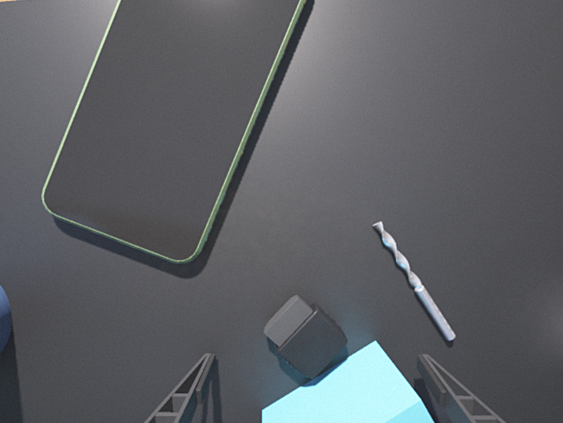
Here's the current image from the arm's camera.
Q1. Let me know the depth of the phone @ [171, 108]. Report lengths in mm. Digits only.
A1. 134

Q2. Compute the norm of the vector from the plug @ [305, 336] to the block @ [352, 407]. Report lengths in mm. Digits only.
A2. 34

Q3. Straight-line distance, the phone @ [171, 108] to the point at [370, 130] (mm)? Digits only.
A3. 97

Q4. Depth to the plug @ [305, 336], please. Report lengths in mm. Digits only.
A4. 142

